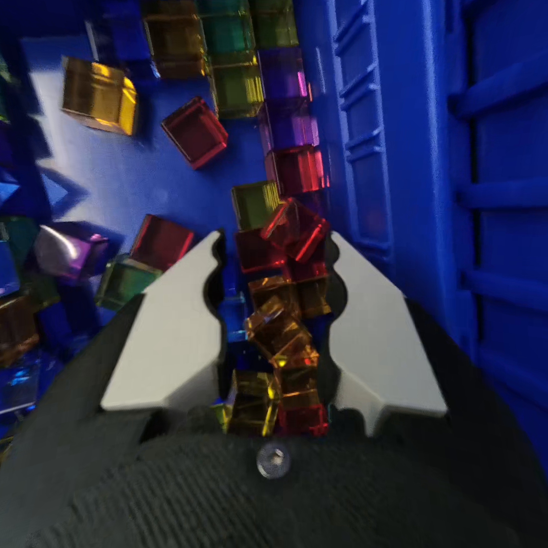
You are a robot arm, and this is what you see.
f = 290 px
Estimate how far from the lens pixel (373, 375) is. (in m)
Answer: Pixel (373, 375) sits about 0.069 m away.
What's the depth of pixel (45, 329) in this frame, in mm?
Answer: About 153 mm.
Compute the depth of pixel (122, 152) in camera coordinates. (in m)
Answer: I'd estimate 0.163 m.
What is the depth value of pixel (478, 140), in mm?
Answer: Estimated at 99 mm.
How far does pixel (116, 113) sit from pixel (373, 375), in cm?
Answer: approx 15.9 cm
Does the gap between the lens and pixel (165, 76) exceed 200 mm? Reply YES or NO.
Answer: NO
